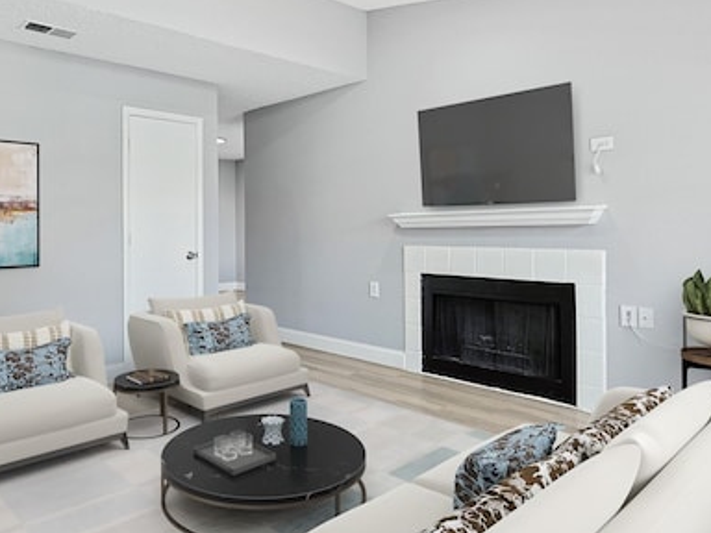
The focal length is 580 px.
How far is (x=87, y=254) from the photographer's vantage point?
14.4 feet

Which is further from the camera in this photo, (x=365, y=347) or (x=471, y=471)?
(x=365, y=347)

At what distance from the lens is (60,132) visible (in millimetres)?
4150

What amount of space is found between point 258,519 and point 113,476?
0.86 meters

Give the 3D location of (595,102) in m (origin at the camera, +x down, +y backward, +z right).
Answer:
(-1.14, -4.13, 1.61)

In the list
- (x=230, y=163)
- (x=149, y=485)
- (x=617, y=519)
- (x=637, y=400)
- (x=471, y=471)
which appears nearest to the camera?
(x=617, y=519)

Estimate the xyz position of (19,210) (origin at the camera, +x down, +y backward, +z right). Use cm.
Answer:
(-41, -395, -248)

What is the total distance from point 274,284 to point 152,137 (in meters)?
2.24

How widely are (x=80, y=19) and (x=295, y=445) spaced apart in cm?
287

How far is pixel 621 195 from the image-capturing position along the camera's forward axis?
409 centimetres

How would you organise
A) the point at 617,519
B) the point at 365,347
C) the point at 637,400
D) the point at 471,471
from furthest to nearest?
the point at 365,347 > the point at 637,400 > the point at 471,471 > the point at 617,519

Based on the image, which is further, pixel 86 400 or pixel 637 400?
pixel 86 400

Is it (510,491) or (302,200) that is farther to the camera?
(302,200)

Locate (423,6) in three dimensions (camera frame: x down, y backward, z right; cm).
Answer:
(-222, -487, 56)

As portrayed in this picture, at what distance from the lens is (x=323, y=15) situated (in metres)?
4.76

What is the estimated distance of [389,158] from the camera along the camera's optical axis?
5.24 metres

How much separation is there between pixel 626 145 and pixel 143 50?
3439mm

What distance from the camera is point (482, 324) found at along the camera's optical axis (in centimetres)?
488

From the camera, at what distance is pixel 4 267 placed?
3899mm

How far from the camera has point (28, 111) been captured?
396 cm

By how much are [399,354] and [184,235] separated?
221cm

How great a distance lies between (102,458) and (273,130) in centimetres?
409

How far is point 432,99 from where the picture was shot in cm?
492
